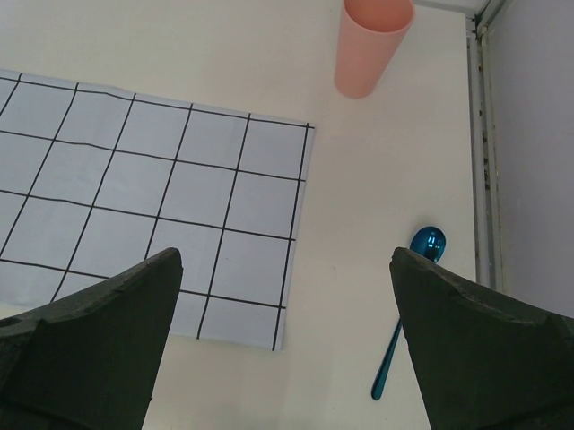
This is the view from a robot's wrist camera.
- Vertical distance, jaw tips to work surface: 26.9 cm
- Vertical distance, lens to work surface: 41.4 cm
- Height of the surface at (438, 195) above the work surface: 0.0 cm
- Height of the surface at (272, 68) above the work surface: 0.0 cm
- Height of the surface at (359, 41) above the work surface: 10.9 cm
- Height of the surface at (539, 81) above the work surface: 6.1 cm
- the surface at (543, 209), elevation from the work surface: 3.3 cm
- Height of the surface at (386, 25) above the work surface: 9.1 cm
